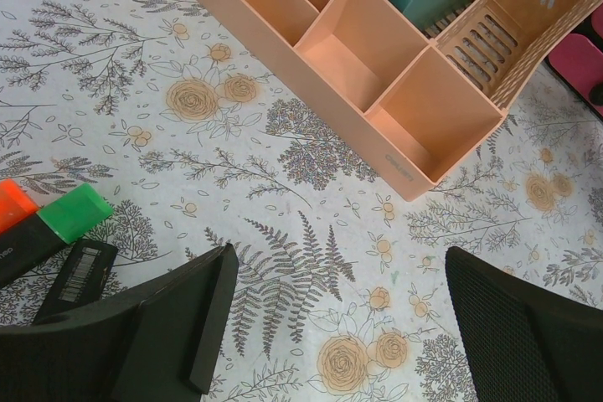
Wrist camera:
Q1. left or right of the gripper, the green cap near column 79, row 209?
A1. left

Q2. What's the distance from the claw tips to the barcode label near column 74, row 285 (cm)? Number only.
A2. 17.0

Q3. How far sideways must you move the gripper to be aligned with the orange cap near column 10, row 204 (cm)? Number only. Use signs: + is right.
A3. -19.6

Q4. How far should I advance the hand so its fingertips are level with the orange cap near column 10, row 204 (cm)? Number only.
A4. 5.4

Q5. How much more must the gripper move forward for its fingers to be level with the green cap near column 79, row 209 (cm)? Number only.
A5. 5.9

